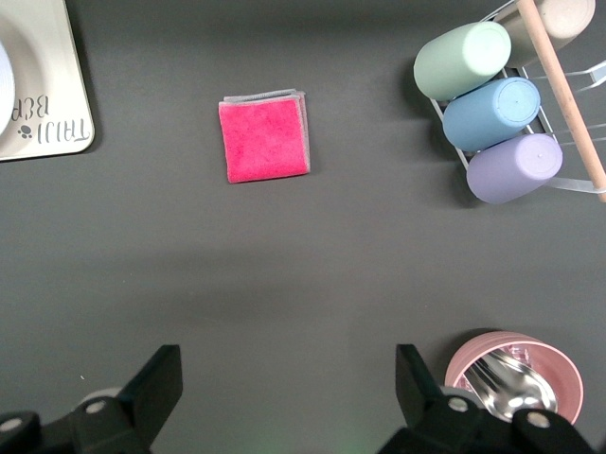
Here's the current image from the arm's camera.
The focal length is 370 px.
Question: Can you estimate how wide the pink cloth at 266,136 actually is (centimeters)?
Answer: Around 12.3 cm

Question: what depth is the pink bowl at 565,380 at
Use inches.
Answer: Around 21.3 in

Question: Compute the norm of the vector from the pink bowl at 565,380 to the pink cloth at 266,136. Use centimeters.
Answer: Around 57.2 cm

